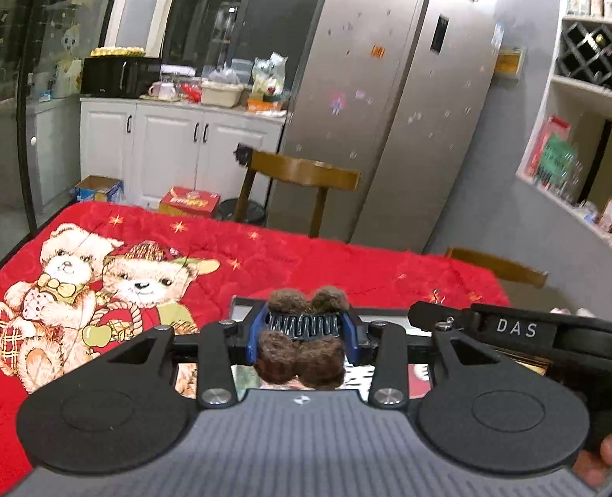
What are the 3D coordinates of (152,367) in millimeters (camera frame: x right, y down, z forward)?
(-42, 33, 67)

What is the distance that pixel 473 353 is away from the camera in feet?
0.256

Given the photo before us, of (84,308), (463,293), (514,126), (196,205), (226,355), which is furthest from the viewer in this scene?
(196,205)

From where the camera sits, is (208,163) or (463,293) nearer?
(463,293)

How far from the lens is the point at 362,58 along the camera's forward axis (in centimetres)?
106.7

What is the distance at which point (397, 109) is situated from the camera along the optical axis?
47.38 inches

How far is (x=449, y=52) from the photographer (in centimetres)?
103.9

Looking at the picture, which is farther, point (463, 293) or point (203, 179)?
point (203, 179)

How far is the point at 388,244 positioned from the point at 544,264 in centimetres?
88.0

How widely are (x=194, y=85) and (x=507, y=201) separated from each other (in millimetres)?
1907

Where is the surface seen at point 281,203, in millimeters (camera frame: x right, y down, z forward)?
(-119, -222, 1444)

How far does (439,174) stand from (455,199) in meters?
0.200

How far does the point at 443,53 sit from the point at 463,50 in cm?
12.6

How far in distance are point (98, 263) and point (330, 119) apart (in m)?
1.135

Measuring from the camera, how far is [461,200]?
1438 mm

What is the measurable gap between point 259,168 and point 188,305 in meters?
0.778

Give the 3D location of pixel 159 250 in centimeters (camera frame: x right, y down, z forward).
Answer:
(-23.2, 0.4, 42.2)

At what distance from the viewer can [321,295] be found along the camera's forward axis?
14.3 centimetres

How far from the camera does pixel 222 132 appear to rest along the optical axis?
154.2 centimetres

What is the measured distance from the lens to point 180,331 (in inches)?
12.34

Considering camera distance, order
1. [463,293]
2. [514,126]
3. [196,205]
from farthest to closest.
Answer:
[196,205], [514,126], [463,293]

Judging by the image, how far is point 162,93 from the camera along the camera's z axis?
1.461 meters

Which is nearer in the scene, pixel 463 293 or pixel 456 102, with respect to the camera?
pixel 463 293
